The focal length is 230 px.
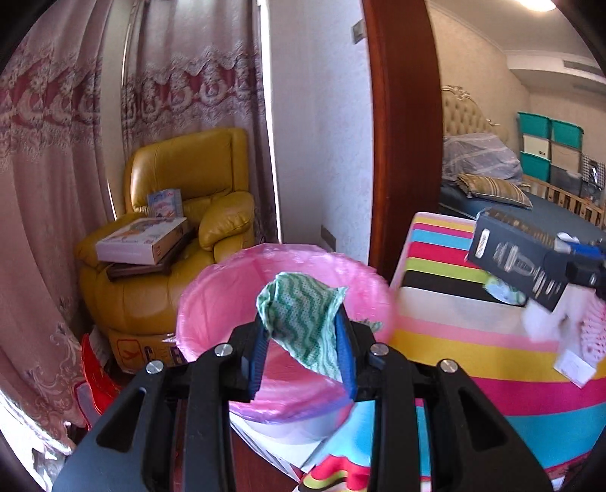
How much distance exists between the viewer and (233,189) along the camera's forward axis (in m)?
1.31

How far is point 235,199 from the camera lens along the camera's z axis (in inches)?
39.93

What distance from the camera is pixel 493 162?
140.7 cm

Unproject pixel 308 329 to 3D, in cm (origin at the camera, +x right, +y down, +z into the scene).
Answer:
(0.3, 3.6, 10.0)

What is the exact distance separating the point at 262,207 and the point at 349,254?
31.84 inches

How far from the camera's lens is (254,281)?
353 mm

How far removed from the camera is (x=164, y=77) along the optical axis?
1.11 m

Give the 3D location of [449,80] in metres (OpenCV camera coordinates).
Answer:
(1.540, -1.763, 1.586)

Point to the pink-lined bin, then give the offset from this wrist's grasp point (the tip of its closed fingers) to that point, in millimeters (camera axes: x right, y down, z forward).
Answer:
(212, 298), offset (-120, 32, 164)

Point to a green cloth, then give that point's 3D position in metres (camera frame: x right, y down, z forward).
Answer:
[305,318], at (0.001, 0.030, 0.100)

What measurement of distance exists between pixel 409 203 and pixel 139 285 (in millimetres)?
1018

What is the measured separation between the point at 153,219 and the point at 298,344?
3.825 ft

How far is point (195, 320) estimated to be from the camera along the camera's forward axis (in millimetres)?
244

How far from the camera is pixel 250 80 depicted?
49.21 inches

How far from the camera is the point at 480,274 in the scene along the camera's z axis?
0.30m

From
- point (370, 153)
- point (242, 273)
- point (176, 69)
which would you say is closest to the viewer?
point (242, 273)

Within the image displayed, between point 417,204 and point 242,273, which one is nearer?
point 242,273

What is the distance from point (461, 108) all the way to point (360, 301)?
8.546ft

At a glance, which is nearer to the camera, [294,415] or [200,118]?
[294,415]
